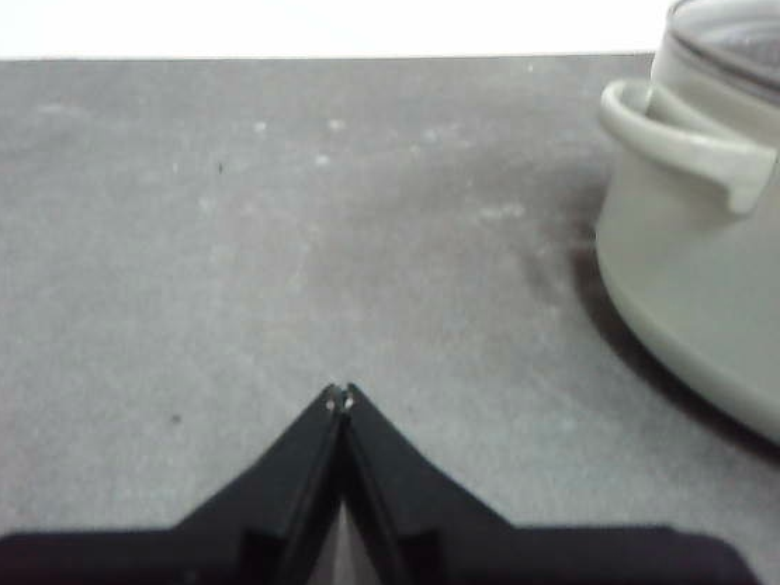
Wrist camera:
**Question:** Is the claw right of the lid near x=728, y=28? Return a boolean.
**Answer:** False

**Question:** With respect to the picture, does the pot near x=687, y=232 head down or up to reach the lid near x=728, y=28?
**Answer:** Up

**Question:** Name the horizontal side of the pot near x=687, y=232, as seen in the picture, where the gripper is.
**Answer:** Left

